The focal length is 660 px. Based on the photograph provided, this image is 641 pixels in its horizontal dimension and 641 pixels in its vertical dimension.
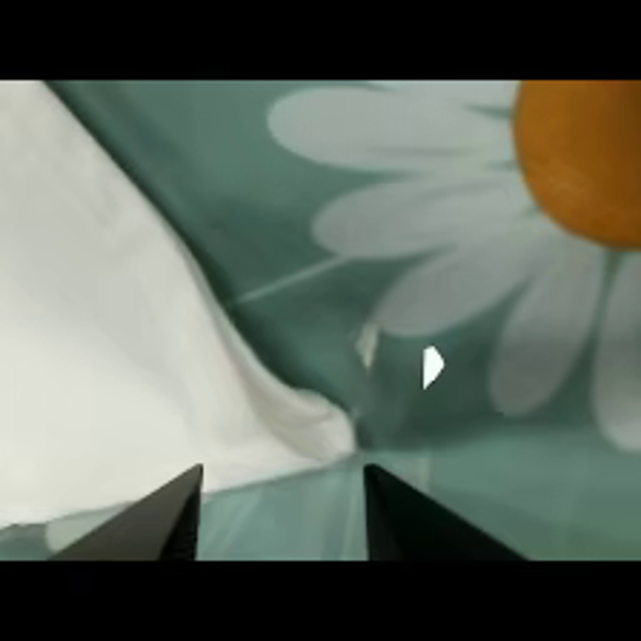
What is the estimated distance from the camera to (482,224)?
13.7 cm

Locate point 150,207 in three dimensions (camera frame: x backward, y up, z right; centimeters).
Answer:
(-16.7, 3.8, -3.3)

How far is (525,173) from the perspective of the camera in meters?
0.127

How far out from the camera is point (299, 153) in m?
0.143

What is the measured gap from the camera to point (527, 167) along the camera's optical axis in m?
0.126

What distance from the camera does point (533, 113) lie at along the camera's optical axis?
0.121 metres

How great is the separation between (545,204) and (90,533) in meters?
0.116

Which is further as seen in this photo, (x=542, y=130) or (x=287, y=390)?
(x=287, y=390)

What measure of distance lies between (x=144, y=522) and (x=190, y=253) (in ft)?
0.231

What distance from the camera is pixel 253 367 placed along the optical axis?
18.7 cm

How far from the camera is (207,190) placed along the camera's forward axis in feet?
0.522

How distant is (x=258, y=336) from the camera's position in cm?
18.5

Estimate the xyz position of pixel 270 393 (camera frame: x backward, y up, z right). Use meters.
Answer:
(-0.189, -0.011, -0.002)

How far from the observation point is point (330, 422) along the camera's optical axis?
18.9cm

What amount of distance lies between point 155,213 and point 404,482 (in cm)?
9.7

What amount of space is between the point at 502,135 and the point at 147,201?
3.39 inches

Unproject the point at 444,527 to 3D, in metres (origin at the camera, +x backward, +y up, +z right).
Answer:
(-0.147, -0.039, 0.037)

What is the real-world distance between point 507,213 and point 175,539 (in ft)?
0.346

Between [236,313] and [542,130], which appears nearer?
[542,130]

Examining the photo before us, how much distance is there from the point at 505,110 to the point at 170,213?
85mm
